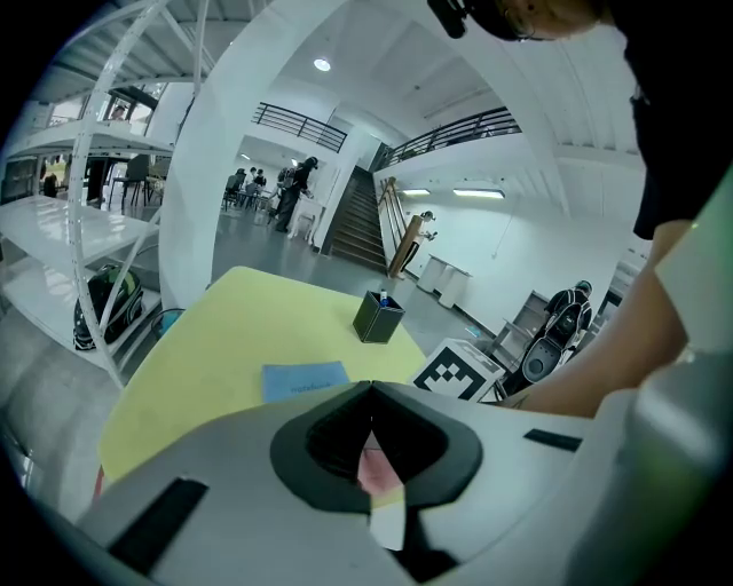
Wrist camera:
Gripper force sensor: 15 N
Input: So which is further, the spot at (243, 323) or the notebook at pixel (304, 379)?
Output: The spot at (243, 323).
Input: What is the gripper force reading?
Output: 15 N
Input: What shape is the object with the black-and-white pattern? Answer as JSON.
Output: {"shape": "cube"}
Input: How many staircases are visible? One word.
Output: One
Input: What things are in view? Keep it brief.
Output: Table, pen holder, notebook, marker cube, shelves, stairs, backpack, people
